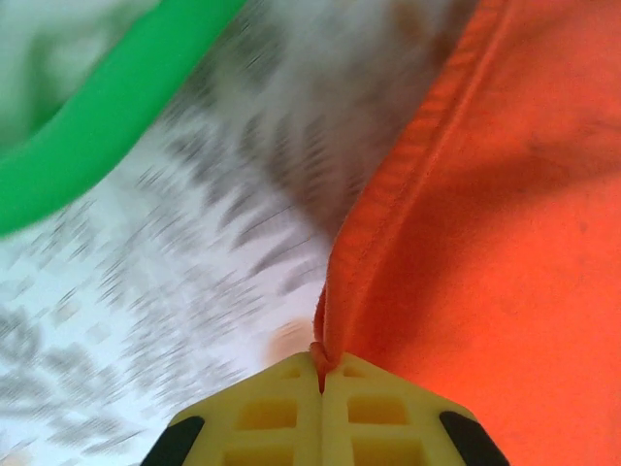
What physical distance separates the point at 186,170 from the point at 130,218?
1.44 inches

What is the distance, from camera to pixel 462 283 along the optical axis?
0.166 meters

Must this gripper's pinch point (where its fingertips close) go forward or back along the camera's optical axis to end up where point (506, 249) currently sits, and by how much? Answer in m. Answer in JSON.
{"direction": "forward", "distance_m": 0.079}

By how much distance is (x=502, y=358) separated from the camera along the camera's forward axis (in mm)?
170

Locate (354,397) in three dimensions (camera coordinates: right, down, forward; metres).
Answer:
(0.008, 0.031, 0.071)

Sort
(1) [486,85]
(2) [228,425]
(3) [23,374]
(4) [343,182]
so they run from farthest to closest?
(4) [343,182], (1) [486,85], (3) [23,374], (2) [228,425]

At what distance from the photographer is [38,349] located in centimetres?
16.4

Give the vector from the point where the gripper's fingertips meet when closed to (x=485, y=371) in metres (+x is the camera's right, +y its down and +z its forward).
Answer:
(0.075, 0.027, 0.073)

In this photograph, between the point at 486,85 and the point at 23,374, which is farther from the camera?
the point at 486,85

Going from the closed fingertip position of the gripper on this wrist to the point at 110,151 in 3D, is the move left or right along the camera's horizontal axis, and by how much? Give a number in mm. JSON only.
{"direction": "left", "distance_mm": 52}

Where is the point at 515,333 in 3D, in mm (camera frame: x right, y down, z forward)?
(93, 46, 172)

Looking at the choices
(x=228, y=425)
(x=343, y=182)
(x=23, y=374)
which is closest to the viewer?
(x=228, y=425)

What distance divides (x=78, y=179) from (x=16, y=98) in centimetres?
10.7

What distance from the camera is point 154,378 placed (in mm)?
187

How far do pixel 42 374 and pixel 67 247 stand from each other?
0.057 m

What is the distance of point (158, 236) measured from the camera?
0.616 feet

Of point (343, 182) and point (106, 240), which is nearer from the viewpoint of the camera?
point (106, 240)

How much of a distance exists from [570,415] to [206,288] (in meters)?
0.194

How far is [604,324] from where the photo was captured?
0.605ft

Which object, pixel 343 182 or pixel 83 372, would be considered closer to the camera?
pixel 83 372

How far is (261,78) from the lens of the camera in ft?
0.700

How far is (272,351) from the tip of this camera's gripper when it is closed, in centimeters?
13.2

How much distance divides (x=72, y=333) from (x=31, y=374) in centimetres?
2.2

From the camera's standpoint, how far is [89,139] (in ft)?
0.296

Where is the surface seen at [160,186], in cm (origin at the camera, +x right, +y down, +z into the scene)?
(-7.6, -2.3, 18.8)

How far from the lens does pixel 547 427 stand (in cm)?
18.2

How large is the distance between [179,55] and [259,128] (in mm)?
115
